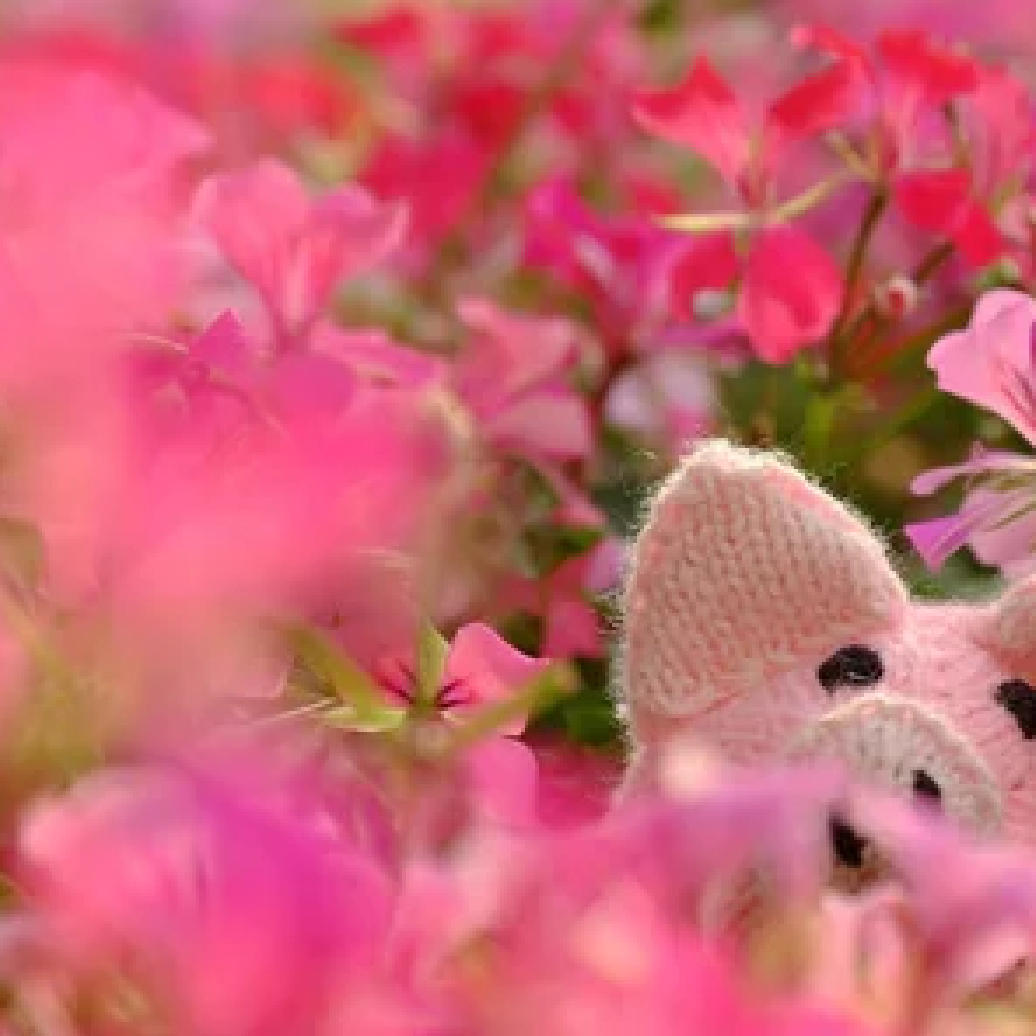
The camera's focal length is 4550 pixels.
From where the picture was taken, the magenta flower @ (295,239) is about 824mm away.
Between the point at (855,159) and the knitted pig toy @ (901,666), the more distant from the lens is the point at (855,159).
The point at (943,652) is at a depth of 745mm.
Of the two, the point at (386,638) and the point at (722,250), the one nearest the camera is the point at (386,638).
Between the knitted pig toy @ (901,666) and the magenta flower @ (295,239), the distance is 155mm.
